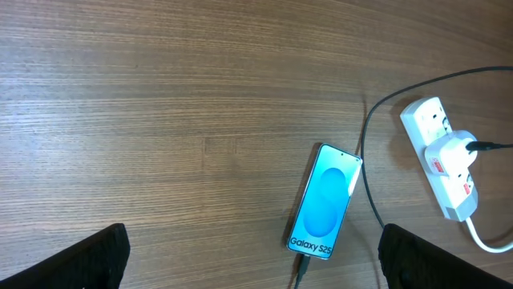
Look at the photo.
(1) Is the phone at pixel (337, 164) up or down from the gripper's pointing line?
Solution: down
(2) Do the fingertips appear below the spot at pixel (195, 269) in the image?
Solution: no
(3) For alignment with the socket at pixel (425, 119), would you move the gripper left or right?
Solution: right
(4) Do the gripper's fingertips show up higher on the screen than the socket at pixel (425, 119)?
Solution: no
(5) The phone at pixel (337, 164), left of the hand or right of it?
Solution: right
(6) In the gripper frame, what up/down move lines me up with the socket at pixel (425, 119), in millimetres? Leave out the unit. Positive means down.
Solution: 58
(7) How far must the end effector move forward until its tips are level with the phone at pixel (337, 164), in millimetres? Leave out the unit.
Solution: 233
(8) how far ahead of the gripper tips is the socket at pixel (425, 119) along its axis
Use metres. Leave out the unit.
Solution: 0.282
